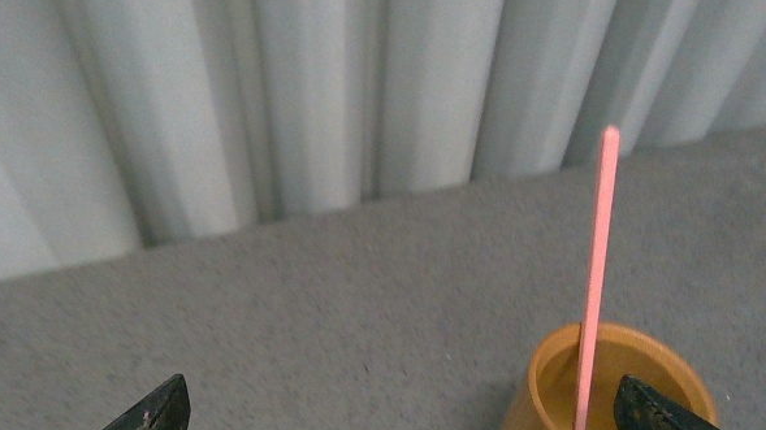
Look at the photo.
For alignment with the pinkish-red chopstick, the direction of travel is right.
